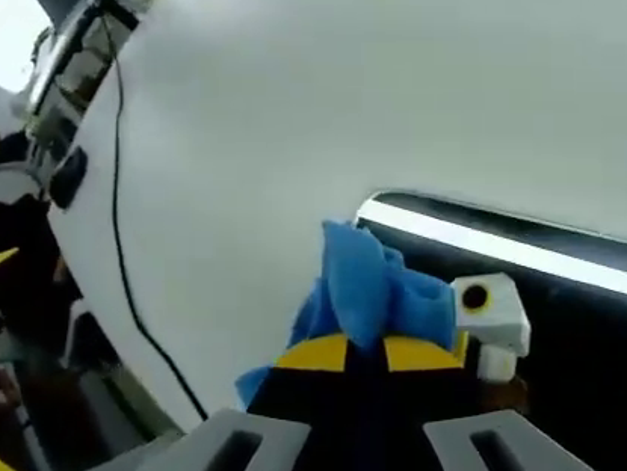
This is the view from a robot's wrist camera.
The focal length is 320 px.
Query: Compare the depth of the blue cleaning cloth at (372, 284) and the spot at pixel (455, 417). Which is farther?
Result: the blue cleaning cloth at (372, 284)
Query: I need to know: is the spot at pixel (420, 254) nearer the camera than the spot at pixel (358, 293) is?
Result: nope
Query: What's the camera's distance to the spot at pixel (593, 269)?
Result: 9.3cm
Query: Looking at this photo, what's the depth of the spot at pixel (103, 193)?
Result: 30.4cm
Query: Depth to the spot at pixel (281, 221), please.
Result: 17.4cm
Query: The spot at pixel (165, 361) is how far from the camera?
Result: 20.0cm
